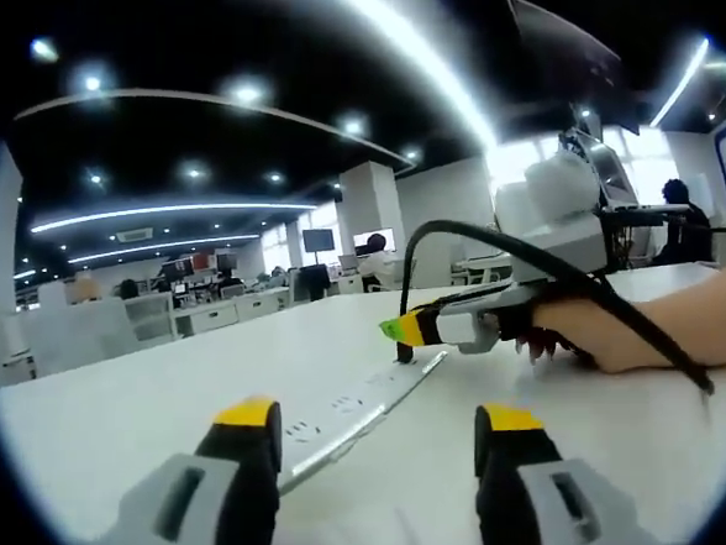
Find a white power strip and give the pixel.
(x=351, y=415)
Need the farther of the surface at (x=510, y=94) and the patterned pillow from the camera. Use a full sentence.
I can't tell, because I don't see any patterned pillow.
